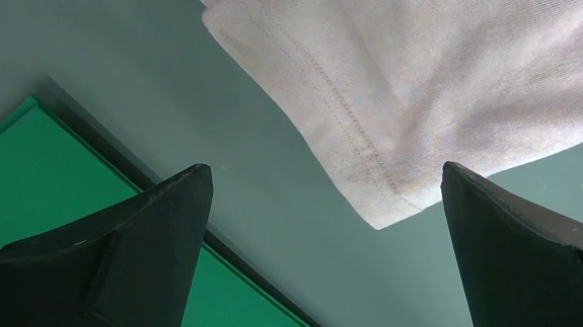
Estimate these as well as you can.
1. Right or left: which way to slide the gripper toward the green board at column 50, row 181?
left
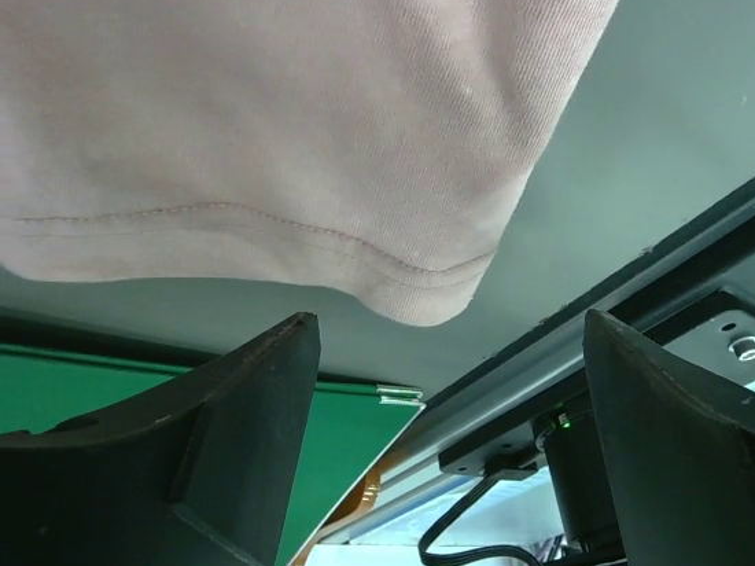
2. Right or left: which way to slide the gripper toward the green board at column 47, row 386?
left
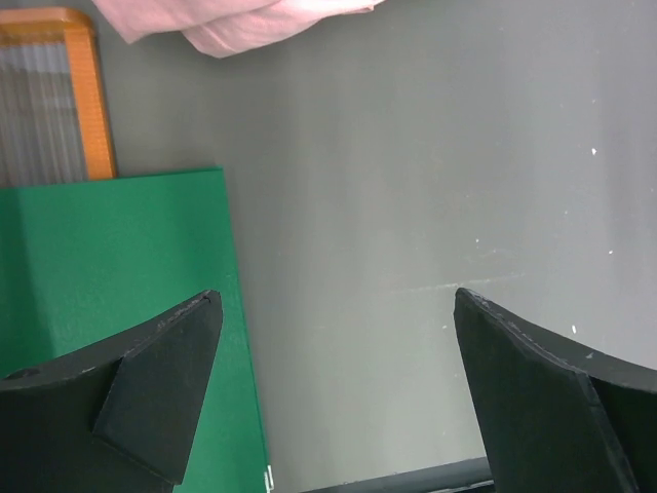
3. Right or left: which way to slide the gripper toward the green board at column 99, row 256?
left
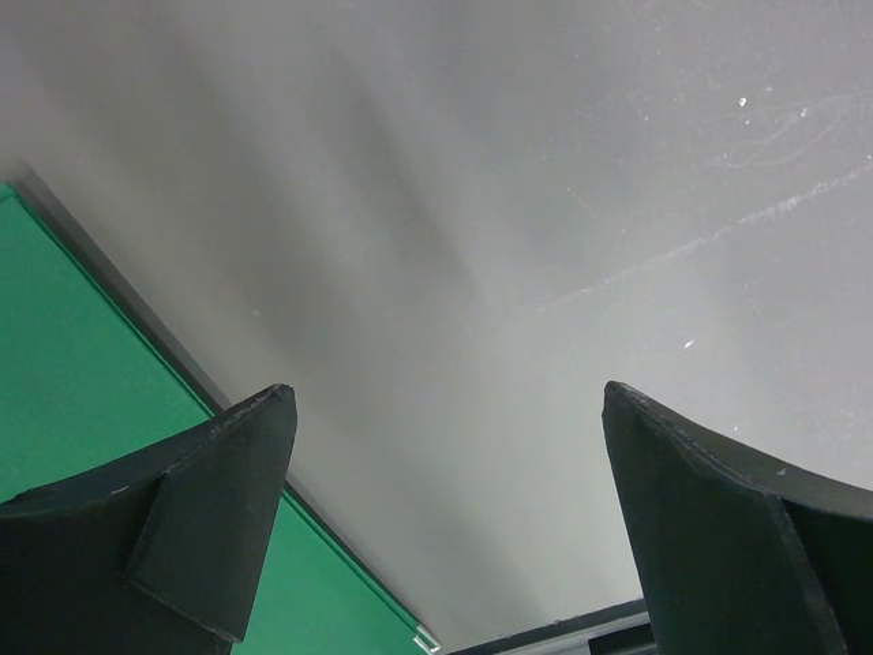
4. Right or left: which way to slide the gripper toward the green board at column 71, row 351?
left
